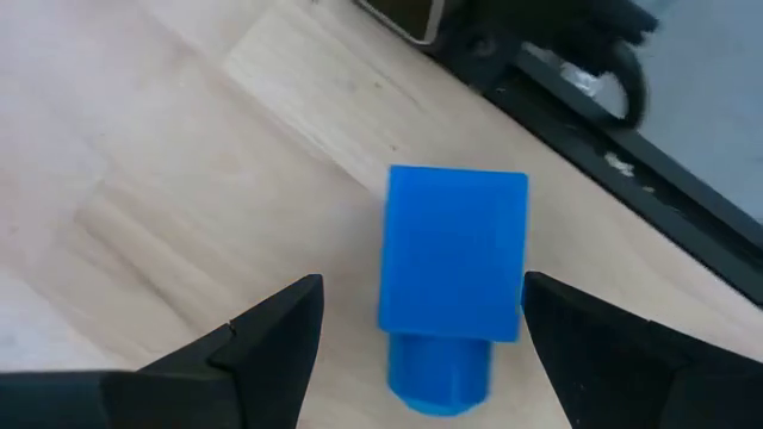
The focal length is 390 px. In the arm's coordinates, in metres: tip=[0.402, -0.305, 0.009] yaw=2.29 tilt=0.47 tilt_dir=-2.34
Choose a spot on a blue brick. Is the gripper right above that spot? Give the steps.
Blue brick: at (453, 268)
Spot straight below the gripper: (420, 285)
Gap right in the picture ≈ 0.007 m
Gap up in the picture ≈ 0.005 m
Picture right, in the arm's axes = (cos(yaw), sin(yaw)) = (cos(2.29), sin(2.29)) = (-0.659, 0.752)
Picture up, in the arm's axes = (-sin(yaw), cos(yaw)) = (-0.752, -0.659)
Move = gap right · picture right + gap up · picture up = 0.007 · (-0.659, 0.752) + 0.005 · (-0.752, -0.659) = (-0.008, 0.002) m
Target = tip + move = (0.402, -0.305) + (-0.008, 0.002) = (0.394, -0.303) m
Distance to move = √((-0.008)² + 0.002²) = 0.008 m
Lined up (within 0.02 m)? 0.008 < 0.02, so yes
